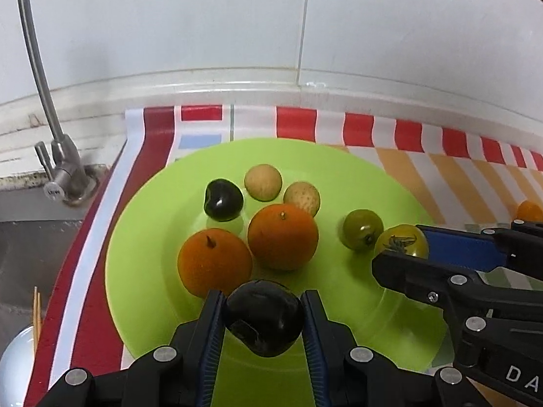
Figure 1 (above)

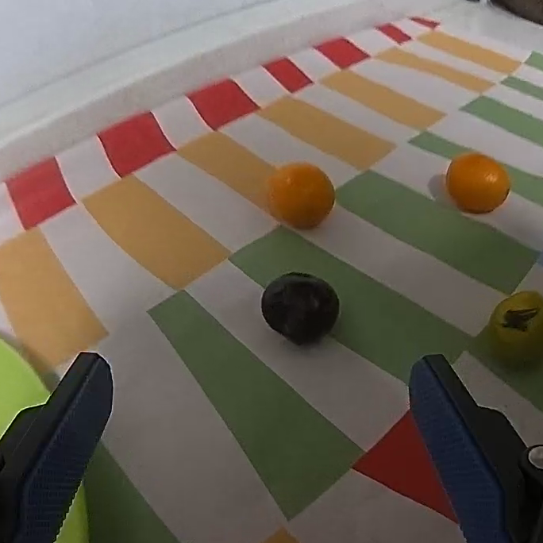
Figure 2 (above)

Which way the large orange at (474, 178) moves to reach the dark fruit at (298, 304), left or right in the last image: left.
